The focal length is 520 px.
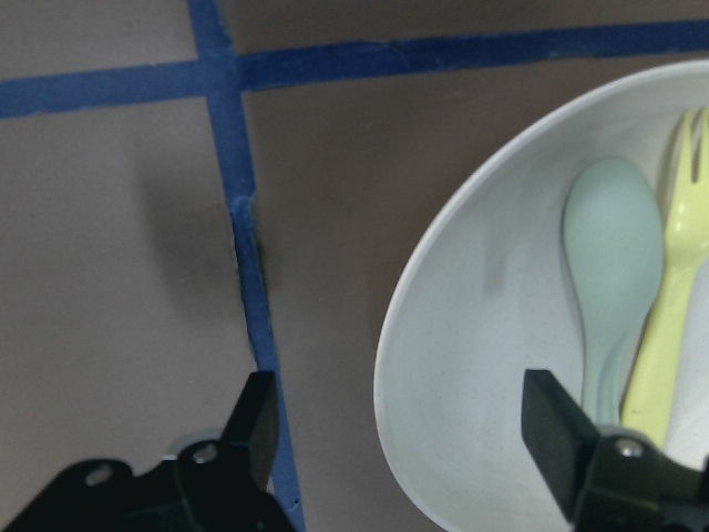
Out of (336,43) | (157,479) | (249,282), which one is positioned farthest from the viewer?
(249,282)

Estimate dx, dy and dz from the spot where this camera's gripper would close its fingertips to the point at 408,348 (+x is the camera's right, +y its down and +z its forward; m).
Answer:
(0.005, -0.008, 0.031)

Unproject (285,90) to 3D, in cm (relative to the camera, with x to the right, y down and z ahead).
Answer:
(-2.3, -5.1, 15.3)

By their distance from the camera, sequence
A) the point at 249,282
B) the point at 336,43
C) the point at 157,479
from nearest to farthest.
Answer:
the point at 157,479
the point at 336,43
the point at 249,282

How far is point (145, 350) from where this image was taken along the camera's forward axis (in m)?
0.178

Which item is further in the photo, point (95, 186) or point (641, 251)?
point (641, 251)

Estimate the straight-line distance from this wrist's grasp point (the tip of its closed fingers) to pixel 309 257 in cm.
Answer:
5.3

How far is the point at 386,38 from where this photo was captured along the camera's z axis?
6.01 inches

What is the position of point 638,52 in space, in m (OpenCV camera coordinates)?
(0.090, -0.070, 0.169)

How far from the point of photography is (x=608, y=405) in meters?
0.213

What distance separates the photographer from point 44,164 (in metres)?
0.148

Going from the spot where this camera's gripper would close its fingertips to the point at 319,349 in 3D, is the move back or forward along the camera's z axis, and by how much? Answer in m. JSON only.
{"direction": "forward", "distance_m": 0.032}

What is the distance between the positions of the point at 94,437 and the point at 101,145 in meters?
0.106

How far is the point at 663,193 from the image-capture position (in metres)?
0.191

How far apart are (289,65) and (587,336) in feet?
0.484

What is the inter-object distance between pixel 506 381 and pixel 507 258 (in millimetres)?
54

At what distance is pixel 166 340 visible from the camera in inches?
6.99

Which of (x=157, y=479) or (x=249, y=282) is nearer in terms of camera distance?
(x=157, y=479)

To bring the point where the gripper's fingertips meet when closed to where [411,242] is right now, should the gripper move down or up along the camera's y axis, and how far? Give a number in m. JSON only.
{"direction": "up", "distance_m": 0.046}

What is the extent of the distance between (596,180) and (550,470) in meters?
0.106

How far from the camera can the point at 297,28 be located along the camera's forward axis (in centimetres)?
14.7

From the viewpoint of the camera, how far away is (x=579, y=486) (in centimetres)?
10.4

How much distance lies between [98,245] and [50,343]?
39mm

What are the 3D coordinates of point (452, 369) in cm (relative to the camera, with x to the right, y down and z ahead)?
(3.4, 4.1, 20.1)

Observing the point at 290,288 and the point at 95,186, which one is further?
the point at 290,288

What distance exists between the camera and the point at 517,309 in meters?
0.201

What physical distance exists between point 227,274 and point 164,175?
3.7 cm
